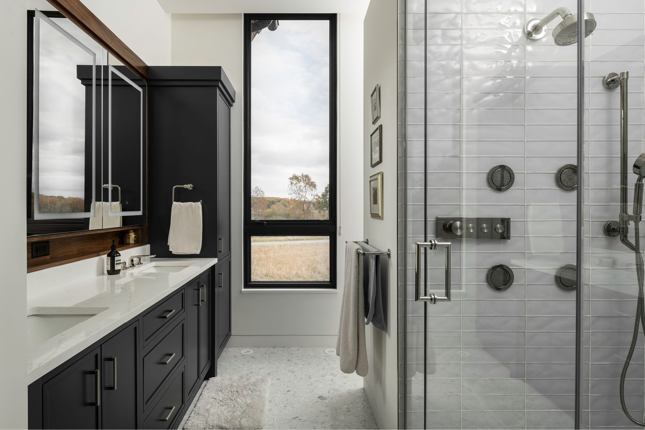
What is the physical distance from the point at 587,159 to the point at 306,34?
3075mm

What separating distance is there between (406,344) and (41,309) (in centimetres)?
146

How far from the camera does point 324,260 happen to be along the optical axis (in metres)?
3.11

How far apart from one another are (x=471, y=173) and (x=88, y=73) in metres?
1.88

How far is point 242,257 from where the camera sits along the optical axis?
3.00 m

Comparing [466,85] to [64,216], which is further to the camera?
[64,216]

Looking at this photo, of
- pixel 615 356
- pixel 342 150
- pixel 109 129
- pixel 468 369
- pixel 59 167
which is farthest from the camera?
pixel 342 150

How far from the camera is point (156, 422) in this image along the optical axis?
1.55 meters

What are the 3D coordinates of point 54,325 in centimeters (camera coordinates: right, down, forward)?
(-101, 42, 127)

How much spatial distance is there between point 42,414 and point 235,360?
1975 mm

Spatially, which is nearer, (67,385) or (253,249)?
(67,385)

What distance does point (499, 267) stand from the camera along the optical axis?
0.75m

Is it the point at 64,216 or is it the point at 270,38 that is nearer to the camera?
the point at 64,216

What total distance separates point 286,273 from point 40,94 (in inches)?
86.2

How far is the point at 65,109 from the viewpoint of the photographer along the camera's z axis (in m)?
1.52

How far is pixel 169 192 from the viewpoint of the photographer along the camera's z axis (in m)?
2.44

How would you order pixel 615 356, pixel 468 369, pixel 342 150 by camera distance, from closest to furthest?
pixel 615 356, pixel 468 369, pixel 342 150

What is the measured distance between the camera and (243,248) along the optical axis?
10.0 feet

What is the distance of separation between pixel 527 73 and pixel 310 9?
8.97ft

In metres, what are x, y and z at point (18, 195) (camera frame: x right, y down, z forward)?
(-0.57, -0.04, 0.63)

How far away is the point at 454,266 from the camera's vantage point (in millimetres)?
1030

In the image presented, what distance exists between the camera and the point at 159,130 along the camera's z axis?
242 cm

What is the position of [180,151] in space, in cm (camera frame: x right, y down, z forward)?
(-103, -46, 244)
